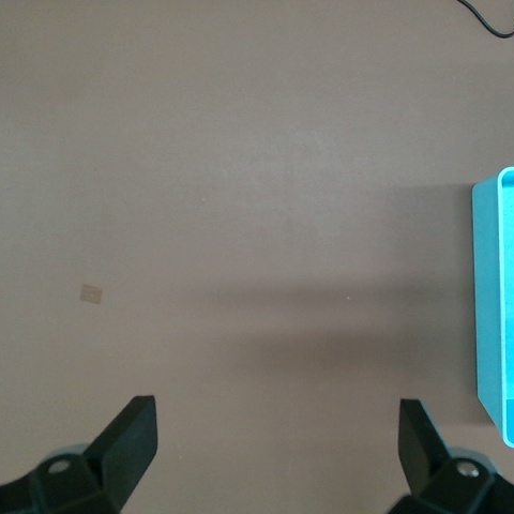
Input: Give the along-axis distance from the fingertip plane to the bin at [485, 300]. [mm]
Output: 345 millimeters
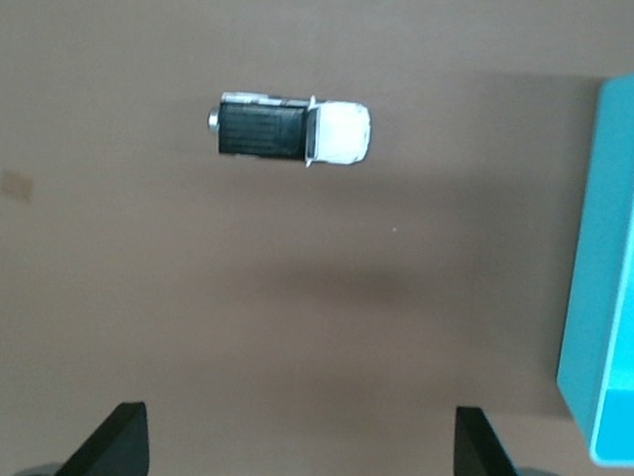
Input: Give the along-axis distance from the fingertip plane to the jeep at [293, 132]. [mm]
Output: 257 millimeters
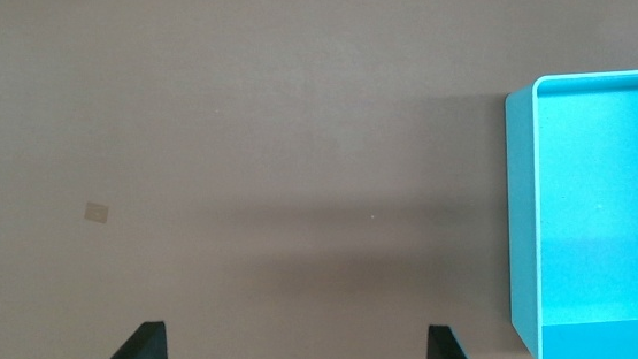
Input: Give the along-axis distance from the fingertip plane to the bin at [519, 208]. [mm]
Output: 347 millimeters
